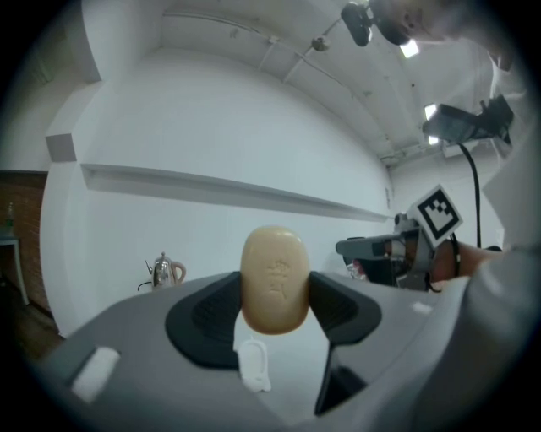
<question>the point at [329, 265] vs the point at [286, 175], which is further away
Answer in a sentence.</question>
<answer>Of the point at [329, 265] and the point at [286, 175], the more distant from the viewpoint is the point at [329, 265].</answer>
<question>For the point at [233, 295] and the point at [305, 155], whose distance to the camera is larger? Answer in a sentence.</question>
<answer>Seen from the camera, of the point at [233, 295] and the point at [305, 155] the further one is the point at [305, 155].</answer>
<question>how far away is the point at [233, 295] from the point at [286, 175]
Round it. Reply in plain English.</question>
<answer>Straight-line distance, the point at [286, 175] to the point at [233, 295]: 0.98 m.</answer>
<question>Could you estimate how far the point at [298, 196] is from the camera? Round it. Tell me briefly.</question>
<answer>The depth of the point at [298, 196] is 1.10 m.</answer>
<question>Of the point at [319, 153] and the point at [199, 106], which lies nearer to the camera? Answer in a sentence.</question>
<answer>Between the point at [319, 153] and the point at [199, 106], the one closer to the camera is the point at [199, 106].</answer>
